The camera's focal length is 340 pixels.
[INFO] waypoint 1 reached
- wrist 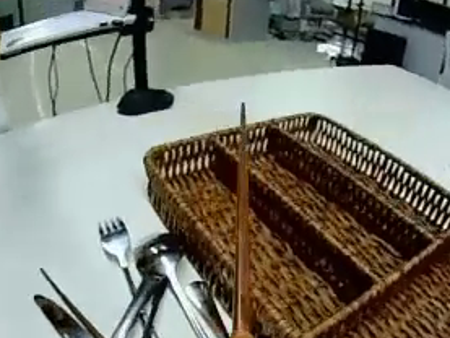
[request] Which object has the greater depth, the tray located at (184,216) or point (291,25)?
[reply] point (291,25)
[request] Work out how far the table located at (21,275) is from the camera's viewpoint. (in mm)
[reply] roughly 269 millimetres
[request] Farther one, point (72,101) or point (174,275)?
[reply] point (72,101)
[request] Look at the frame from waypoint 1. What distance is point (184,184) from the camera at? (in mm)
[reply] roughly 390 millimetres
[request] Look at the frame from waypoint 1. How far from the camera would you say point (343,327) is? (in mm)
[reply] roughly 207 millimetres
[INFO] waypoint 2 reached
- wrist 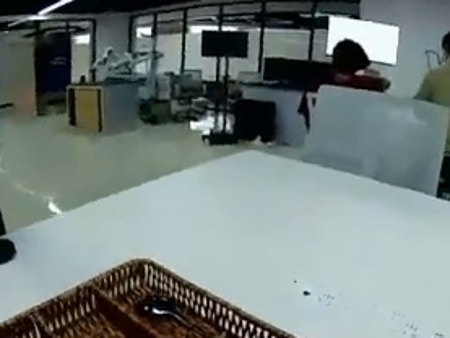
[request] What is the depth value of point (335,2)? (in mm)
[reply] roughly 4748 millimetres
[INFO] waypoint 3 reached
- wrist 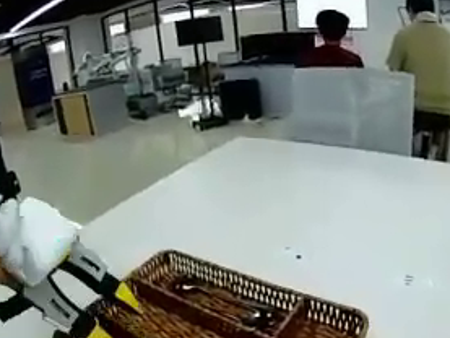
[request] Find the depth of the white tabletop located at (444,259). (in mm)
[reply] roughly 505 millimetres
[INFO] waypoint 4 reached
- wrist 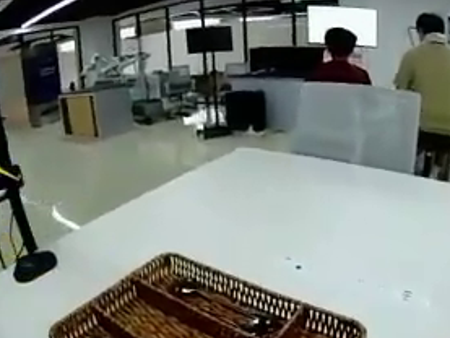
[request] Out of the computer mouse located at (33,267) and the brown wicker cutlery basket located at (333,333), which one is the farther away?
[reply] the computer mouse
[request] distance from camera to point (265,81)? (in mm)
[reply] roughly 4481 millimetres
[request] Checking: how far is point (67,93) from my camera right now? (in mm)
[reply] roughly 5099 millimetres
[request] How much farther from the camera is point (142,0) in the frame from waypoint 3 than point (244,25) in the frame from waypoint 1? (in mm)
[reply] 1105 millimetres
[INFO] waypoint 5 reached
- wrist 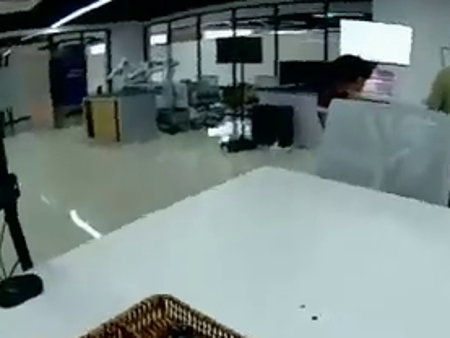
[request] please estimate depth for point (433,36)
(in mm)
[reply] roughly 3942 millimetres
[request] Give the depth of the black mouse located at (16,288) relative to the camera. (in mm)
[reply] roughly 509 millimetres
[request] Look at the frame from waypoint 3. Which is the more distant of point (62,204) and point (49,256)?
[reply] point (62,204)
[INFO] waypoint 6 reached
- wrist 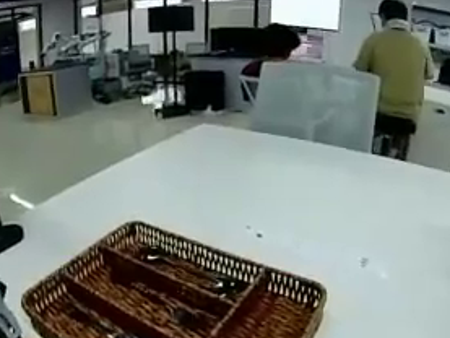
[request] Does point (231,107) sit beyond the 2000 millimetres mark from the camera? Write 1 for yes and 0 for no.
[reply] 1
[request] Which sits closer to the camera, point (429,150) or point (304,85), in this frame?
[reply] point (304,85)
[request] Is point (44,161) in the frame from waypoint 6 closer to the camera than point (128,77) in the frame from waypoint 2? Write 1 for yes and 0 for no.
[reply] 1
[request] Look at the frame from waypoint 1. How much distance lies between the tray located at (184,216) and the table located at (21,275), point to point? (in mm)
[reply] roughly 167 millimetres
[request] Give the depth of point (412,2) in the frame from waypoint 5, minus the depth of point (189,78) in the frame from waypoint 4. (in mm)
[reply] -2019 millimetres
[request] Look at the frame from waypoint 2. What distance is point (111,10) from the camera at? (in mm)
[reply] roughly 5978 millimetres
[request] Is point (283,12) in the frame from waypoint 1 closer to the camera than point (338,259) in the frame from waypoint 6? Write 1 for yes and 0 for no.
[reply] 0
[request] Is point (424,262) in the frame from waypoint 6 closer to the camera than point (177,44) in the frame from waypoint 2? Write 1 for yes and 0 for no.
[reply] 1
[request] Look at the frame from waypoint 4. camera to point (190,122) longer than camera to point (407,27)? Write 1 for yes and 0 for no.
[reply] 1
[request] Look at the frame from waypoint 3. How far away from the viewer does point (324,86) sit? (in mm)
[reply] roughly 1131 millimetres
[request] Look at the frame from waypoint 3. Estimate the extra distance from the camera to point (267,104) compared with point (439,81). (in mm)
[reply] roughly 2729 millimetres
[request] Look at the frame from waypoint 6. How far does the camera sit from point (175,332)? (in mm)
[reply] roughly 404 millimetres
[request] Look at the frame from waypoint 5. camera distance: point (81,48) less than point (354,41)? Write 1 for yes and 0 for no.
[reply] 0
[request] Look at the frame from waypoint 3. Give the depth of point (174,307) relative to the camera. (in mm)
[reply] roughly 463 millimetres
